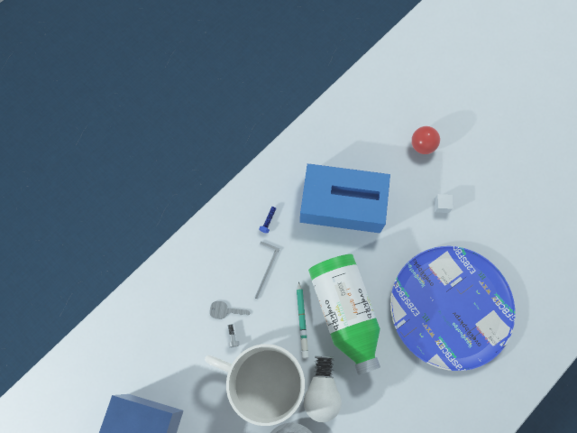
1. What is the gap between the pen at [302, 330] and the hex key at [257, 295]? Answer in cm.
4 cm
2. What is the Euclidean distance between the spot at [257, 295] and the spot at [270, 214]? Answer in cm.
11 cm
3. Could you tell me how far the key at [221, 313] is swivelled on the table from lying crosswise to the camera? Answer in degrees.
6 deg
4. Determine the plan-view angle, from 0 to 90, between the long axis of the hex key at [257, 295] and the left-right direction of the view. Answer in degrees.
67 deg
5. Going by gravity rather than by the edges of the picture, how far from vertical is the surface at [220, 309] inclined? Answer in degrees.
90 deg
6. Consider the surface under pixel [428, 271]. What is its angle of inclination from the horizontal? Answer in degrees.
0 deg
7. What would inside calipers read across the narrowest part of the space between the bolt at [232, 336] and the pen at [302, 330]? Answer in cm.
8 cm
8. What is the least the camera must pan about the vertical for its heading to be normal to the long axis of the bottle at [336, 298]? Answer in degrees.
72 deg
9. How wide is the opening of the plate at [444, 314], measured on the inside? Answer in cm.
16 cm
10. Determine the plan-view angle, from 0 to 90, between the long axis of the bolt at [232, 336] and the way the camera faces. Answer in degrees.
11 deg
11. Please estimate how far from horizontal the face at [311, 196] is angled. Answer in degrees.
0 deg
